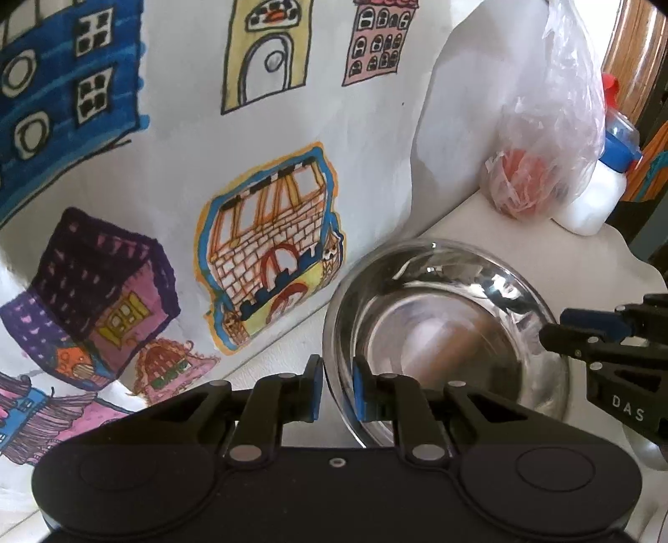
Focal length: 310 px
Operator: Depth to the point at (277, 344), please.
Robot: 188 mm
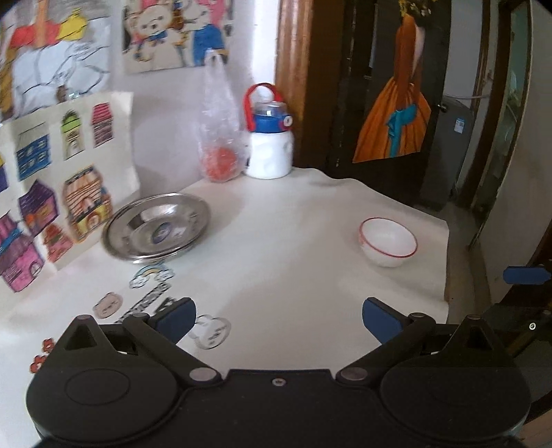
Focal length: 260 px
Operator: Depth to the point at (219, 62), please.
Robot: 421 mm
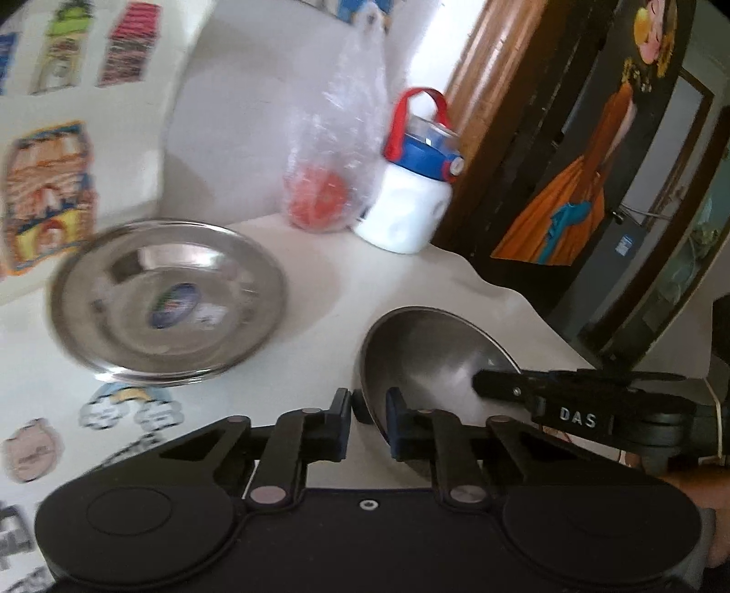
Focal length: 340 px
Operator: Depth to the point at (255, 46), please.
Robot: 215 mm
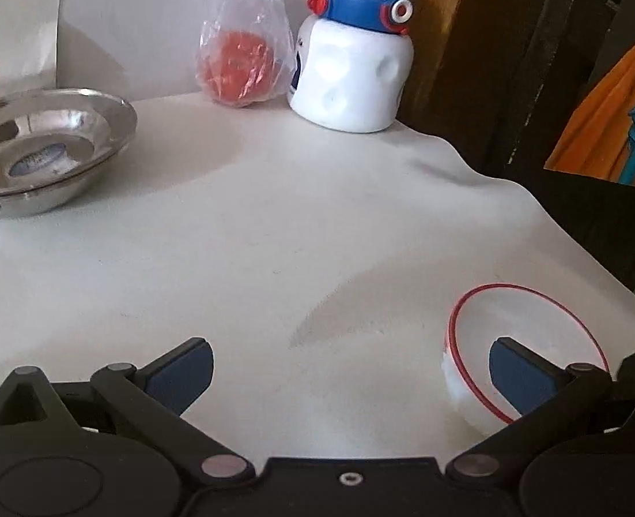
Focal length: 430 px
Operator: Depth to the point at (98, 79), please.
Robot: 340 mm
